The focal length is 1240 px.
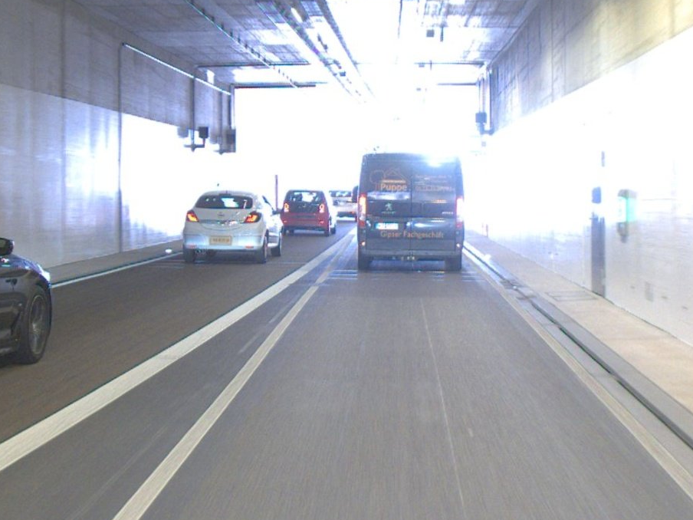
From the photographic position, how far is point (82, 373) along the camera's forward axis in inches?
421

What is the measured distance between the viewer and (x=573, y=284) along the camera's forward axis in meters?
19.4

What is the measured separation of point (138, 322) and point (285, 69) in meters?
25.0

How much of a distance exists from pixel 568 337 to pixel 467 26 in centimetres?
1605

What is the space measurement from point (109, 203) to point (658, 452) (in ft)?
67.2

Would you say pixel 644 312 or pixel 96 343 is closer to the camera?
pixel 96 343

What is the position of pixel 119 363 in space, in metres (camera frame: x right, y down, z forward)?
(-2.05, 0.89, 11.36)

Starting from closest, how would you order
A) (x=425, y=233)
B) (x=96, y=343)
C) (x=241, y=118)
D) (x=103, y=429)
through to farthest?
(x=103, y=429)
(x=96, y=343)
(x=425, y=233)
(x=241, y=118)

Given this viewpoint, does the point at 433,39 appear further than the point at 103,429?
Yes

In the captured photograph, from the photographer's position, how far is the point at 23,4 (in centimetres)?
2112

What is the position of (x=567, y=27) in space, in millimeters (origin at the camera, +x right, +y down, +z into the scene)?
(3816, -3801, 21051)

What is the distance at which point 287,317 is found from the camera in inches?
598

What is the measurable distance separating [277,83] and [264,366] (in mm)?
33343

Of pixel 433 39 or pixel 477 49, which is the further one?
pixel 477 49

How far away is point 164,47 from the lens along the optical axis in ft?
105

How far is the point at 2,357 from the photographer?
10041 millimetres

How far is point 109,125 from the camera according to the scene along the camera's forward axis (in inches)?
1053

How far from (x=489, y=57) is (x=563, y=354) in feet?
79.5

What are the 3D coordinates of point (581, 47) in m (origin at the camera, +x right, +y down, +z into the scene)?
(3.72, -3.20, 19.37)

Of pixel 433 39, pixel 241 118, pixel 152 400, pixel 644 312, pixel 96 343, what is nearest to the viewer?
pixel 152 400

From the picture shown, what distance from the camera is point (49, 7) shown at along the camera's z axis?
73.9ft

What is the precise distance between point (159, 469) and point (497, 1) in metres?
18.9

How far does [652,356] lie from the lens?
11.6 meters
